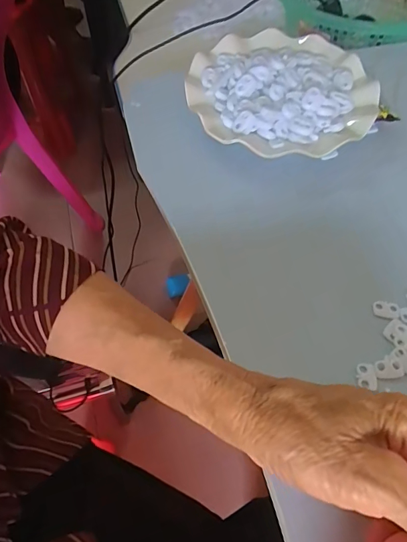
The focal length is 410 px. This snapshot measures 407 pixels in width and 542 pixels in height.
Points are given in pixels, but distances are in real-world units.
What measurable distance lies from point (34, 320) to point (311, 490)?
18.3 centimetres

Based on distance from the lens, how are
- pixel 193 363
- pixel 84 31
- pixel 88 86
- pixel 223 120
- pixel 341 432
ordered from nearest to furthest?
pixel 341 432 < pixel 193 363 < pixel 223 120 < pixel 88 86 < pixel 84 31

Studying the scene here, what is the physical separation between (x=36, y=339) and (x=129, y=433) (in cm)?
75.9

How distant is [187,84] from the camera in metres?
0.391

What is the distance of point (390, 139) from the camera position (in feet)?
1.267

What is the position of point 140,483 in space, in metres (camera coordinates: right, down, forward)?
(-0.071, 0.238, 0.463)

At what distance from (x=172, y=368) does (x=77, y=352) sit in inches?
2.82

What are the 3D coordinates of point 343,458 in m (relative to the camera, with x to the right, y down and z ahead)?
(0.058, 0.077, 0.170)

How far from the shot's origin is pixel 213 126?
0.369 metres

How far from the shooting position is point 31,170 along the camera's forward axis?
132.1cm

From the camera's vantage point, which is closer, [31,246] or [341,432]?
[341,432]

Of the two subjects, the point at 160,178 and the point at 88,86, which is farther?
the point at 88,86

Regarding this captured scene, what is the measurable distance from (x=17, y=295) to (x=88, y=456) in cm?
28.3

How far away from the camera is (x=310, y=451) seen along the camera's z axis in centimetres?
17.5

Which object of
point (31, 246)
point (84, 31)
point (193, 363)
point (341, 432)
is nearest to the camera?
point (341, 432)

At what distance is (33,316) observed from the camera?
0.256 m

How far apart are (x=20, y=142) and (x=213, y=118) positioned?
0.863 m

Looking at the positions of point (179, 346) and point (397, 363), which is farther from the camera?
point (397, 363)

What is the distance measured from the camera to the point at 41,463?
353 mm

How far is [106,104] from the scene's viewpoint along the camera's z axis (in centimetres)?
155.8

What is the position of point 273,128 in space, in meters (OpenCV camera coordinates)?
(0.063, -0.128, 0.371)

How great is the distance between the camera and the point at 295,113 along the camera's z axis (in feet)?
1.221

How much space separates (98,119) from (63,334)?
1505 millimetres
